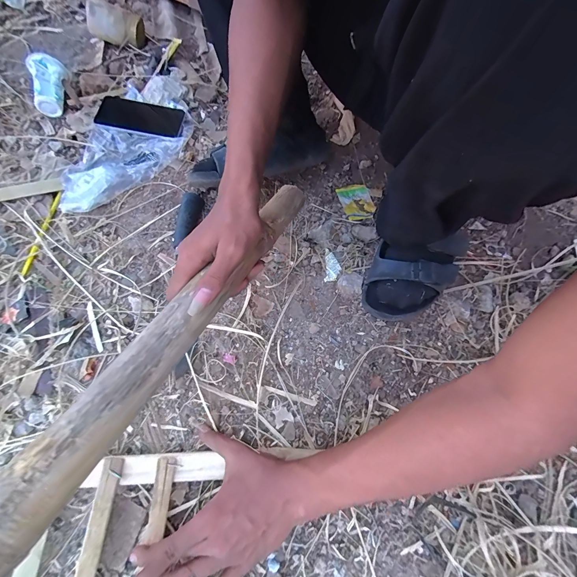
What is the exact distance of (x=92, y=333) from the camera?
1.311 ft

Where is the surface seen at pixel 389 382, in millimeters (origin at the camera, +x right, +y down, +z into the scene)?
(139, 129, 398)

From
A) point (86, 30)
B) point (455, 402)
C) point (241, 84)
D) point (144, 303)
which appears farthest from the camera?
point (86, 30)

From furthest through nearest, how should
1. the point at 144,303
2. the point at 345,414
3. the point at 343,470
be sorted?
the point at 144,303
the point at 345,414
the point at 343,470

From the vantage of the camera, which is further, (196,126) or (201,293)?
(196,126)

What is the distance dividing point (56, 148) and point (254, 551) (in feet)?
2.382

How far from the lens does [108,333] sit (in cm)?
40.5

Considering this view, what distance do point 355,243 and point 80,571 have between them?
506 mm

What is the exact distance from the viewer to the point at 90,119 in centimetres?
57.1

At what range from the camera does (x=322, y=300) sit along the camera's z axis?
442 millimetres

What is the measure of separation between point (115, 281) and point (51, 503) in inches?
12.56

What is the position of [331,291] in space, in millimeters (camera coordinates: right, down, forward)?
(66, 5, 448)

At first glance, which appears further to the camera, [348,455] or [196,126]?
[196,126]

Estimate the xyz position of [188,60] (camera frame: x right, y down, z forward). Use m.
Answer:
(-0.234, -0.534, 0.678)

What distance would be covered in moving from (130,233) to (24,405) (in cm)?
27.3

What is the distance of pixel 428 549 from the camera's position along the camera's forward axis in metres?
0.319

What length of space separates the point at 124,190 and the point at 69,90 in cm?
25.7

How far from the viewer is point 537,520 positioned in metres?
0.329

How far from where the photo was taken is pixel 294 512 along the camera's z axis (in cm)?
28.2

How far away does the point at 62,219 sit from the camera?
480mm

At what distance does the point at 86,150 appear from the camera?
1.775 ft

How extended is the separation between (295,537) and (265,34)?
520 mm

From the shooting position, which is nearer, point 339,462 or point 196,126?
point 339,462
